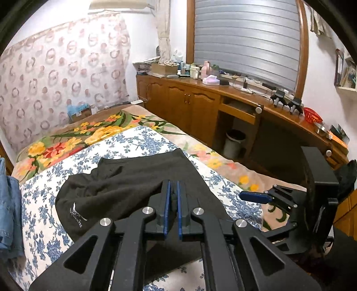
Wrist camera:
Straight-line distance, the surface at (289, 175) to the wooden desk at (222, 107): 0.83 m.
Along the camera's viewing axis, the wooden desk at (222, 107) is 1.18 m out.
Of the surface at (289, 175) and the surface at (103, 52), the more remote from the camera is the surface at (103, 52).
The surface at (241, 189) is at a depth of 0.28 m.
Comparing the surface at (196, 36) with the surface at (132, 93), the nearer to the camera is the surface at (196, 36).
distance from the surface at (241, 189) to the surface at (196, 36) is roughly 2.00 m
The depth of the surface at (214, 115) exceeds that of the surface at (83, 175) by 1.01 m.
